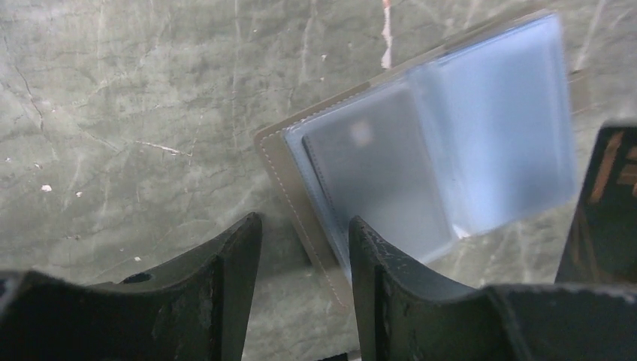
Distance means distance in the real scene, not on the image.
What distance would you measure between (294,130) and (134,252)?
89 mm

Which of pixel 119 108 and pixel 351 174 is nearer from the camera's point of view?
pixel 119 108

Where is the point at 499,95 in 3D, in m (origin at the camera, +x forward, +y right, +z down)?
(0.156, 0.089, -0.042)

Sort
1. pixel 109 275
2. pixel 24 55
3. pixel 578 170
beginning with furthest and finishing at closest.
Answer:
pixel 578 170 > pixel 109 275 > pixel 24 55

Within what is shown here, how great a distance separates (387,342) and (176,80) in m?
0.12

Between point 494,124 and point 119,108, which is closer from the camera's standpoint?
point 119,108

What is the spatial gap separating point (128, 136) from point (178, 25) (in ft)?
0.16

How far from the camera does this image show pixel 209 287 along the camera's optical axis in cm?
8.0

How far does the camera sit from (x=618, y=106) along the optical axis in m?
0.20

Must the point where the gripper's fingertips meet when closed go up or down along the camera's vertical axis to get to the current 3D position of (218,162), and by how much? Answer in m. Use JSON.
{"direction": "up", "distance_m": 0.026}

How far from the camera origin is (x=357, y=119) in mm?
154

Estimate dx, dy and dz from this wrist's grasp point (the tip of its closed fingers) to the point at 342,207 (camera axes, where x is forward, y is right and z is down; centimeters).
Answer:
(1.2, 1.9, -0.5)

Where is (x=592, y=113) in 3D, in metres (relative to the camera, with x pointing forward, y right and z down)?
(0.194, 0.166, -0.041)

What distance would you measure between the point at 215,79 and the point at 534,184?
0.550 ft

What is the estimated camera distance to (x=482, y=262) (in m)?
0.20

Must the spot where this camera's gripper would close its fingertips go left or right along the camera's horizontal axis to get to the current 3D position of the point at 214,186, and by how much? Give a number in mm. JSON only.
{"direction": "left", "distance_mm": 40}

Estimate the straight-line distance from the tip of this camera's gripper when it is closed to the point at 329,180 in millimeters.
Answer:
23

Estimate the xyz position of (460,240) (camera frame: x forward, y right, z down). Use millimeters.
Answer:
(187, 83, 33)

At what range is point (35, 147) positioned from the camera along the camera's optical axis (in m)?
0.12

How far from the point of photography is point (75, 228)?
0.13 metres

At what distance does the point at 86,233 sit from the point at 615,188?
7.81 inches

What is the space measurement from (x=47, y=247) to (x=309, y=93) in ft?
0.42

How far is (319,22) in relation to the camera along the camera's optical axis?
0.459 feet

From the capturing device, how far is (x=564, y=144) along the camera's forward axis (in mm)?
168

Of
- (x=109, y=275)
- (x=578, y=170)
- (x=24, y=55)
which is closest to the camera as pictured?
(x=24, y=55)

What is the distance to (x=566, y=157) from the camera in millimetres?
170

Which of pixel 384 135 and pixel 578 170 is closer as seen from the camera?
pixel 384 135
